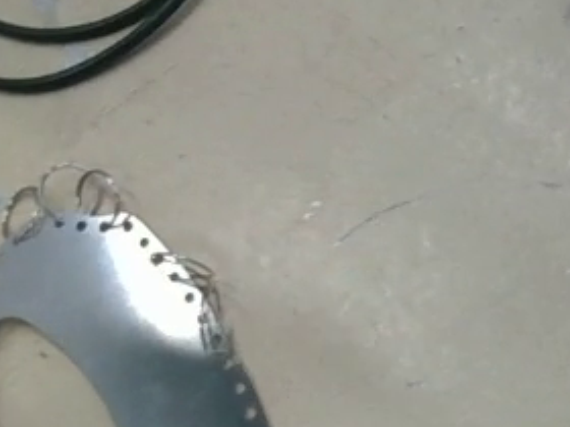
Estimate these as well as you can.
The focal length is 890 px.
Input: Compute the depth of the spot at pixel (444, 188) in camera coordinates.
Output: 0.297 metres
Input: How far does the spot at pixel (416, 41) lie from the point of view of this shot?
Output: 0.318 metres
Input: In this image, is the spot at pixel (288, 220) over 0.6 metres away from the camera?
Output: no
Input: Which object, the spot at pixel (255, 334) or the spot at pixel (53, 106), has more distance to the camera?
Output: the spot at pixel (53, 106)
Input: What is the depth value of the spot at pixel (306, 358)?
Output: 0.294 metres
Input: How far is the spot at pixel (416, 41) to the spot at pixel (290, 145)?
Output: 0.058 metres
Input: Distance between the spot at pixel (444, 188) and the spot at pixel (288, 220) please
Output: 0.056 metres
Input: Length of the straight line joining the spot at pixel (306, 358) and the spot at pixel (255, 334)?
Output: 0.020 metres
